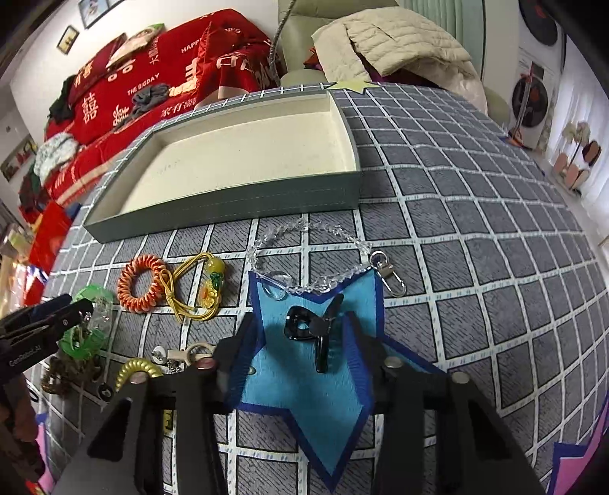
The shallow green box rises 3.5 cm from the table.
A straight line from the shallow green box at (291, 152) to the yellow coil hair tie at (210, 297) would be 16.9 cm long.
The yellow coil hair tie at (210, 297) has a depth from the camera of 14.2 cm.
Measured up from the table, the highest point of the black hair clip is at 1.5 cm.
